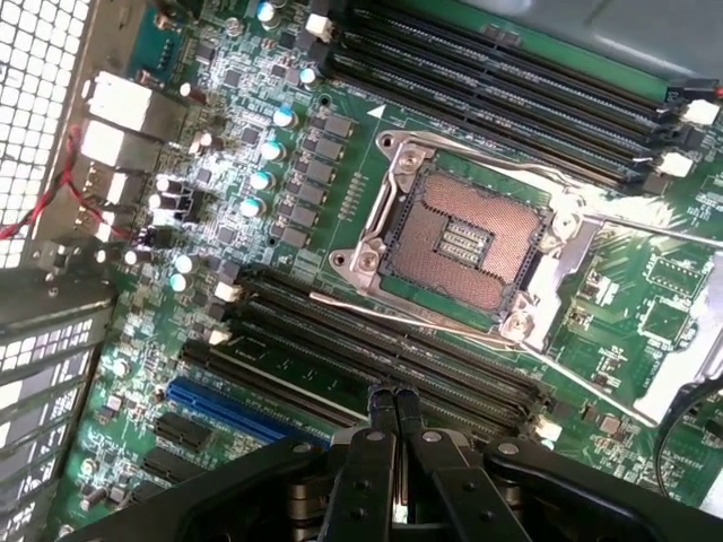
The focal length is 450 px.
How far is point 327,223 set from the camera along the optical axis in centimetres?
19.9

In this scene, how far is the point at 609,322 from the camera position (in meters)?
0.190

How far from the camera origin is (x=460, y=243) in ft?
0.631

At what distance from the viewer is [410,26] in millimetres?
183

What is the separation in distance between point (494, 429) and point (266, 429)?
0.341ft

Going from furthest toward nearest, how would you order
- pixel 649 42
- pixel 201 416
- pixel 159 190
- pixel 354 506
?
pixel 201 416 > pixel 159 190 > pixel 649 42 > pixel 354 506

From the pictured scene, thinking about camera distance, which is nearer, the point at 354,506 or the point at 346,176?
the point at 354,506

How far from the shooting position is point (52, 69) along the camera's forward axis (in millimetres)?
158

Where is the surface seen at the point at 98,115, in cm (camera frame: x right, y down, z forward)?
(-10.4, -6.4, 17.5)

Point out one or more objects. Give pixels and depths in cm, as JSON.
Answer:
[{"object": "open processor socket", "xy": [470, 243], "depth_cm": 19.1}]

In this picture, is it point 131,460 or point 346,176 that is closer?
point 346,176

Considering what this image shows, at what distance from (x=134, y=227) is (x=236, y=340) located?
76mm

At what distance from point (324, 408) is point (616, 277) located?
0.453ft

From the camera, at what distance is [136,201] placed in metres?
0.207

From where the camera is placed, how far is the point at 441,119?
0.185 meters

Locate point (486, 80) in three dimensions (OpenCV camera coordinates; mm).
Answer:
(51, -80, 181)

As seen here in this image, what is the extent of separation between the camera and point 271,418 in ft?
0.700

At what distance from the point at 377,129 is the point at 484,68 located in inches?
1.95
